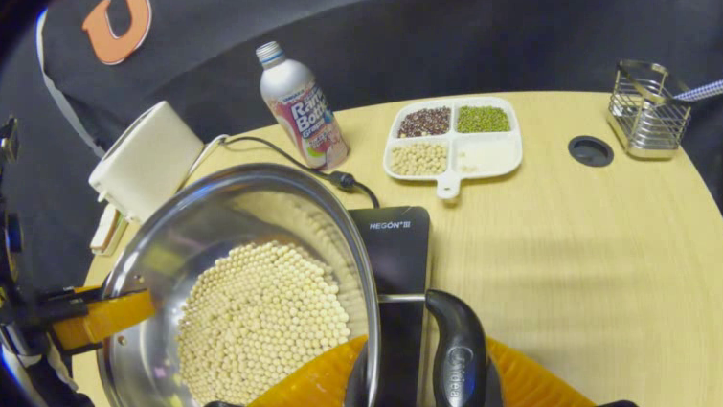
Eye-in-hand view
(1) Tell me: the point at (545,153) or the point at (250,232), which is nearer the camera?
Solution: the point at (250,232)
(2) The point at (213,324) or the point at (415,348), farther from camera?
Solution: the point at (213,324)
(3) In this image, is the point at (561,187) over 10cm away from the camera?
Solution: yes
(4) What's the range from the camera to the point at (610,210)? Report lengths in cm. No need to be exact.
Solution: around 22cm
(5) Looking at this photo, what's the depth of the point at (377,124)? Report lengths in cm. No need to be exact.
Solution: around 45cm
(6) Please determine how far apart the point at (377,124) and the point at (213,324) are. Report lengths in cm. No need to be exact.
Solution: around 36cm
